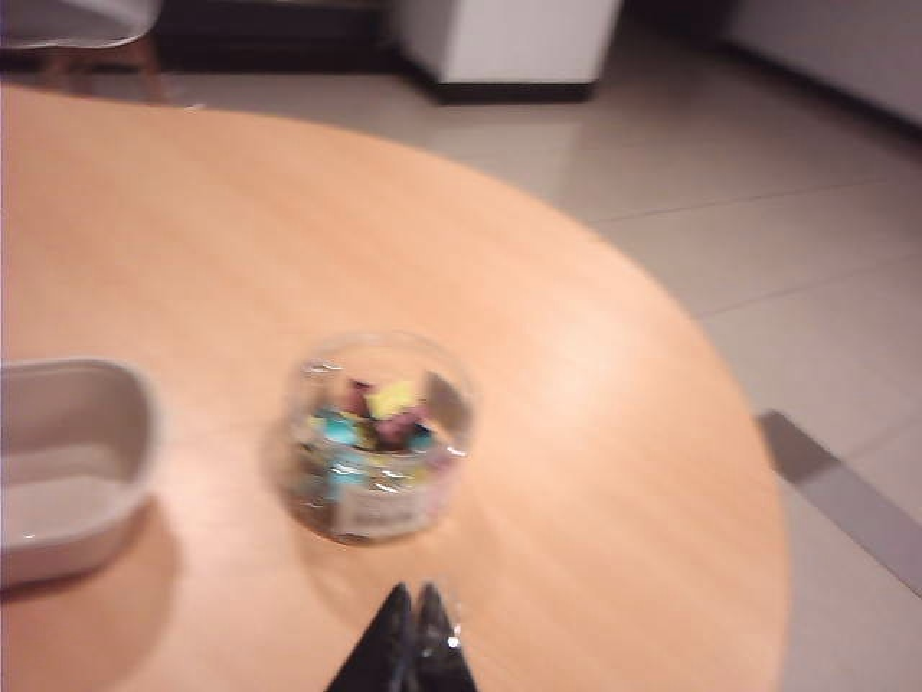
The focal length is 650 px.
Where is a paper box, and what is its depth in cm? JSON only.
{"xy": [72, 462], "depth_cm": 33.8}
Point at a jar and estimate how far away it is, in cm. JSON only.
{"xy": [378, 431], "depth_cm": 35.7}
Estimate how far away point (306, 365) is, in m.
0.354
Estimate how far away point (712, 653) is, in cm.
32.2
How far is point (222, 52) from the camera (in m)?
2.921
